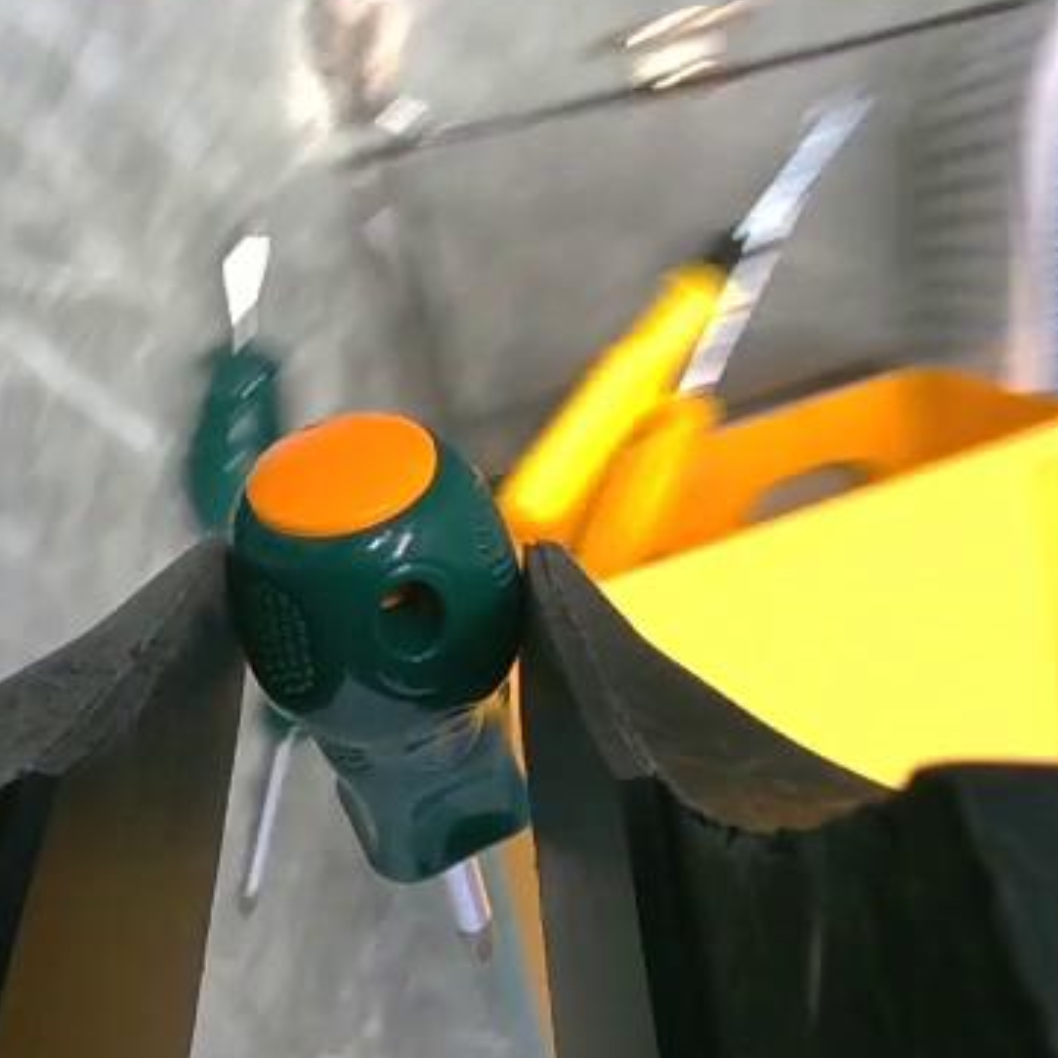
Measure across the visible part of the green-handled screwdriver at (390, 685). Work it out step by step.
Real size ≈ 2.9 cm
Edges: (264, 689), (507, 683)
Size in the image = √((507 − 264)² + (689 − 683)²) = 243 px
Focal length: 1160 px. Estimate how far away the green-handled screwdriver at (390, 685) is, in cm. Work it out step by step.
Depth = focal length × real size ÷ size in the image = 1160 × 2.9 ÷ 243 = 13.8 cm
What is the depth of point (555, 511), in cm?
30.1
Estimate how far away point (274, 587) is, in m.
0.13
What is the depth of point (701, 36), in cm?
39.3
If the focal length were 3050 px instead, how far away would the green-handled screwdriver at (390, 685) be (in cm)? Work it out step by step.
Depth = focal length × real size ÷ size in the image = 3050 × 2.9 ÷ 243 = 36.4 cm
